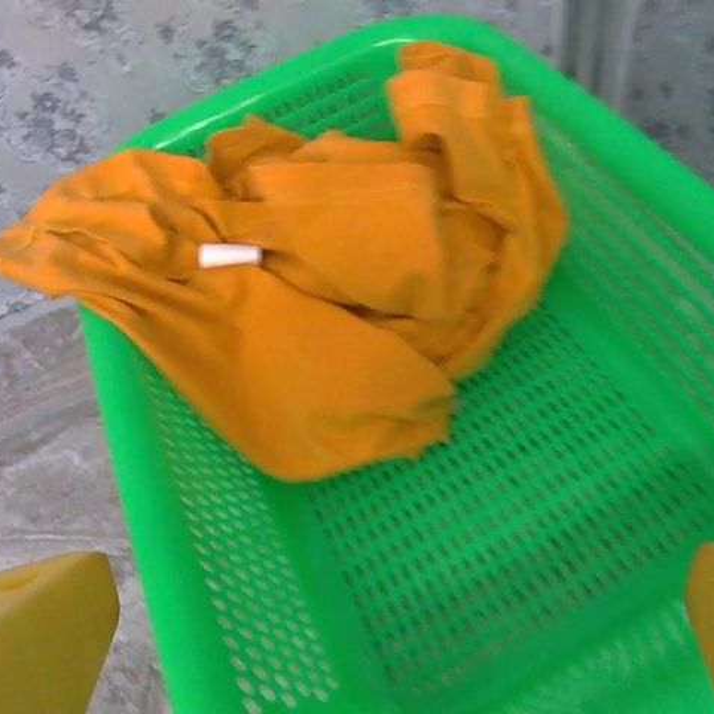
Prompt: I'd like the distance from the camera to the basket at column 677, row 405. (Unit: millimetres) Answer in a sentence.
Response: Seen from the camera, the basket lies at a depth of 282 millimetres.

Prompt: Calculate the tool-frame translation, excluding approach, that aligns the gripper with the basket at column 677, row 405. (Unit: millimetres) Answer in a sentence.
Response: To line the gripper up with the basket at column 677, row 405 in its own frame, it should move 137 millimetres to the right and 70 millimetres down.

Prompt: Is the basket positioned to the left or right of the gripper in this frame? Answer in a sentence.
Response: Aligning the TCP with the basket requires a shift to the right.

